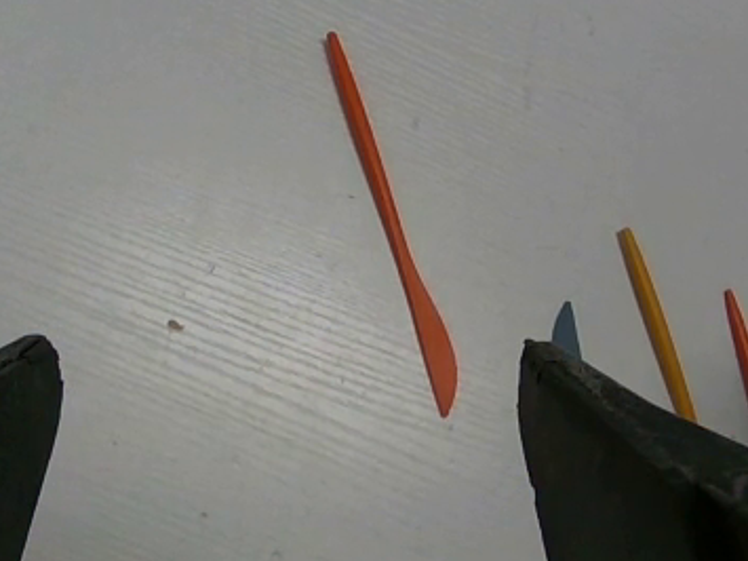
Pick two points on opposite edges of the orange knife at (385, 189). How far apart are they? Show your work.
True size ≈ 18.4 cm
Opposite edges: (336, 35), (454, 404)
Size in pixels = √((454 - 336)² + (404 - 35)²) = 387 px
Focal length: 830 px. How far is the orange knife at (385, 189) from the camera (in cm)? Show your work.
Depth = focal length · true size / size in pixels = 830 · 18.4 / 387 = 39.5 cm
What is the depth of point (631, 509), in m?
0.095
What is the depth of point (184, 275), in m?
0.360
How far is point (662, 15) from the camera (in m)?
0.455
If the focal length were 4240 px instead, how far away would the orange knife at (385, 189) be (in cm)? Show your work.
Depth = focal length · true size / size in pixels = 4240 · 18.4 / 387 = 201.6 cm
